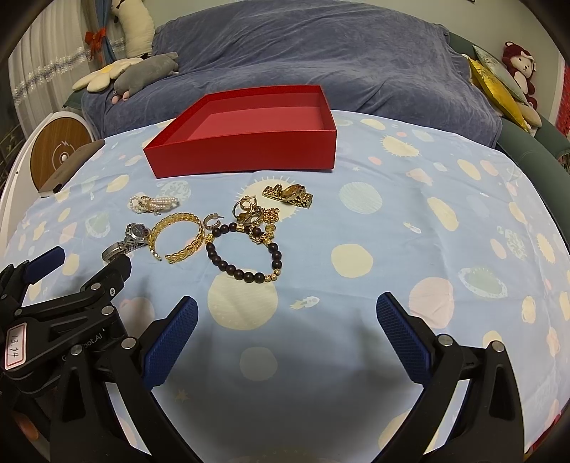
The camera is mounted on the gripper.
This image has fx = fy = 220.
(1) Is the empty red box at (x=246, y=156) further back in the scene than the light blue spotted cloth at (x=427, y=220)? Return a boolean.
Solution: True
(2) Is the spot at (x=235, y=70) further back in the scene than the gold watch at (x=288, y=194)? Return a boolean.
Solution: True
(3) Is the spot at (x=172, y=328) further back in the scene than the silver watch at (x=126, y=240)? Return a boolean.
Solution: False
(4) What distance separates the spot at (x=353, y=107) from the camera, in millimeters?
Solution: 701mm
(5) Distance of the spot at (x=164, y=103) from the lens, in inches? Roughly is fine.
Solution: 29in
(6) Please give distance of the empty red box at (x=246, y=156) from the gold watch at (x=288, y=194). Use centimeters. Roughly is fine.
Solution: 7cm
